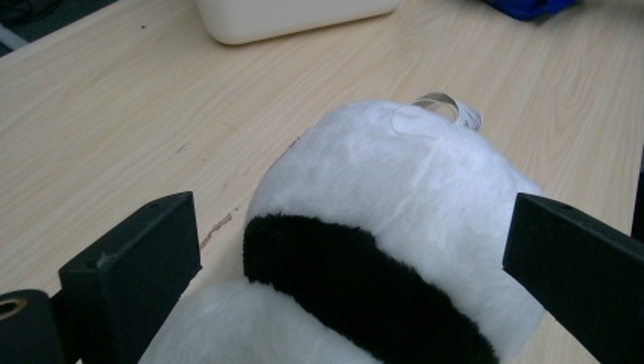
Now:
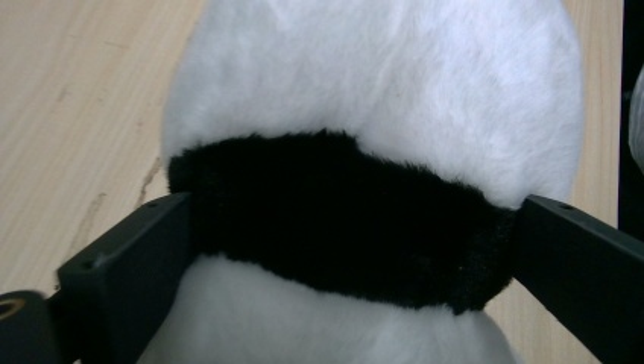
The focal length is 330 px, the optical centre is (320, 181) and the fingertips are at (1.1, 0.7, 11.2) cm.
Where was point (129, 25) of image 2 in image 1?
[243, 116]
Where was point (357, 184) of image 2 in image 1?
[368, 269]
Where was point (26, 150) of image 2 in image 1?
[141, 179]
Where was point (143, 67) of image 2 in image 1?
[242, 146]
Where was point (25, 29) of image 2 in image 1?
[175, 101]
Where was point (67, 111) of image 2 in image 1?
[179, 161]
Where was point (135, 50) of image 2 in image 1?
[241, 134]
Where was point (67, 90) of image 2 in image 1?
[185, 147]
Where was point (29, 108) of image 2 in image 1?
[155, 151]
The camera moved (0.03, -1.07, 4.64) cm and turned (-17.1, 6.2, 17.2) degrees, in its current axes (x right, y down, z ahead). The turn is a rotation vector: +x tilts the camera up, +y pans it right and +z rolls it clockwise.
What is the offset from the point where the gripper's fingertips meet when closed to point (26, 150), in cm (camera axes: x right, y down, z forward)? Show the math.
Same point in image 1: (141, 179)
Lens distortion: small
Without the rotation = (141, 179) rotated by (17.1, -6.2, -17.2) degrees = (80, 141)
Disparity in x = 80 - 26 = 54 px
Pixels from centre = 80 - 320 = -240 px
Depth = (focal length × move right - pixels from centre × move ahead) / disparity = (330 × 0.03 - (-240) × 4.64) / 54 = (9.9 - (-1113.6)) / 54 = 1123.5 / 54 = 20.8 cm
Right of the camera ≈ -18.8 cm
Down from the camera ≈ -2.0 cm
From the fingertips = (right, down, depth) - fingertips = (-18.8, -2.0, 20.8) - (1.1, 0.7, 11.2) = (-19.9, -2.7, 9.6) cm
If I closed now, would that point be between the fingertips? no
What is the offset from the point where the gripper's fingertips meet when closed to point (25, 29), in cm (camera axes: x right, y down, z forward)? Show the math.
Same point in image 1: (175, 101)
Lens distortion: small
Without the rotation = (175, 101) rotated by (17.1, -6.2, -17.2) degrees = (74, 41)
Disparity in x = 74 - 25 = 49 px
Pixels from centre = 74 - 320 = -246 px
Depth = (focal length × move right - pixels from centre × move ahead) / disparity = (330 × 0.03 - (-246) × 4.64) / 49 = (9.9 - (-1141.44)) / 49 = 1151.34 / 49 = 23.5 cm
Right of the camera ≈ -21.2 cm
Down from the camera ≈ -10.9 cm
From the fingertips = (right, down, depth) - fingertips = (-21.2, -10.9, 23.5) - (1.1, 0.7, 11.2) = (-22.3, -11.6, 12.3) cm
If I closed now, would that point be between the fingertips? no
